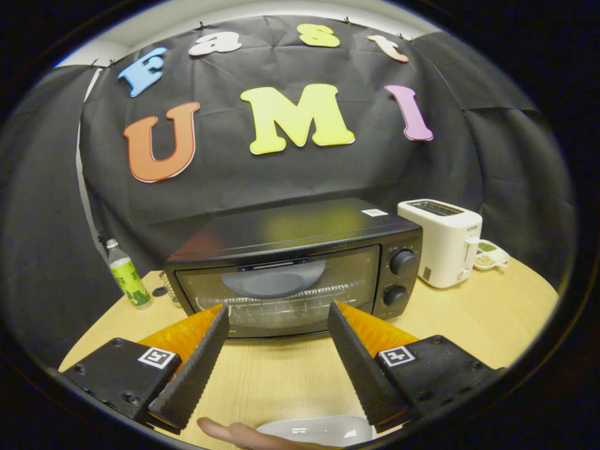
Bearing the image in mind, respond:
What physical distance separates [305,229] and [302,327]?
6.19 inches

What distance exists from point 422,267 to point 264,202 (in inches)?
18.08

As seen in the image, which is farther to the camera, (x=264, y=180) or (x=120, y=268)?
(x=264, y=180)

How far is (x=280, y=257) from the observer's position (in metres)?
0.208

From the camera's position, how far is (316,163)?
601 millimetres

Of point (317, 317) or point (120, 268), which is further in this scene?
point (120, 268)

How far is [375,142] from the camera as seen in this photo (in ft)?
2.012

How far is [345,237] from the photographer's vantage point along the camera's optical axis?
0.218 metres

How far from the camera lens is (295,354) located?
250 millimetres

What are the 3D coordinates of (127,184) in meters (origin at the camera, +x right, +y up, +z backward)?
(-0.598, 0.177, -0.516)

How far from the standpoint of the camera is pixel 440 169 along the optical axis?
67.1cm

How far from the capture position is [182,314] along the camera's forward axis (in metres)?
0.351

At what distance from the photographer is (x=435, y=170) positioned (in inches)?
26.27

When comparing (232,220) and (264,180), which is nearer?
(232,220)

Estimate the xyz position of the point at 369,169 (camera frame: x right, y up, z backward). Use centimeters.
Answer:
(22.9, 20.8, -61.8)

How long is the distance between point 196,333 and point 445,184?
941 millimetres

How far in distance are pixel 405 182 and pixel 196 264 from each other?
27.75 inches
